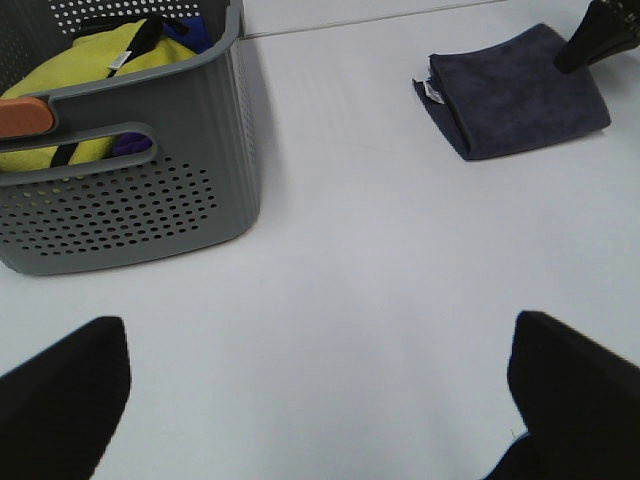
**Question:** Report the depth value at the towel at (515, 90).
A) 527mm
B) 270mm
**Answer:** A) 527mm

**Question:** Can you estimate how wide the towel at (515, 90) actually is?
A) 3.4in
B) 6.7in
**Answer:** B) 6.7in

